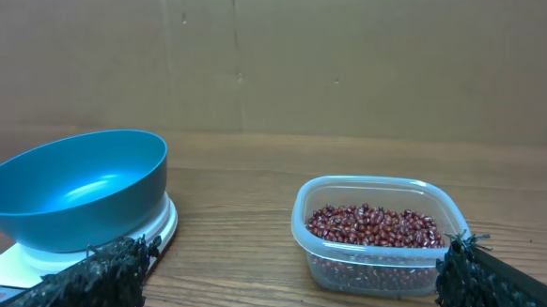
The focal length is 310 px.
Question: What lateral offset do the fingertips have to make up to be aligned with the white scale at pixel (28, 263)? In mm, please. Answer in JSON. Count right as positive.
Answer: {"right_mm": -256}

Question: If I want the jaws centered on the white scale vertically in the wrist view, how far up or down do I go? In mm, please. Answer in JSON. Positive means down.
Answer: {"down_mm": 151}

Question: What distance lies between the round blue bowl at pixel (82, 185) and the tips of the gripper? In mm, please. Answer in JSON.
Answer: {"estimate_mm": 388}

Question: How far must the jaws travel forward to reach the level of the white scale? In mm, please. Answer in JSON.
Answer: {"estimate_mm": 139}

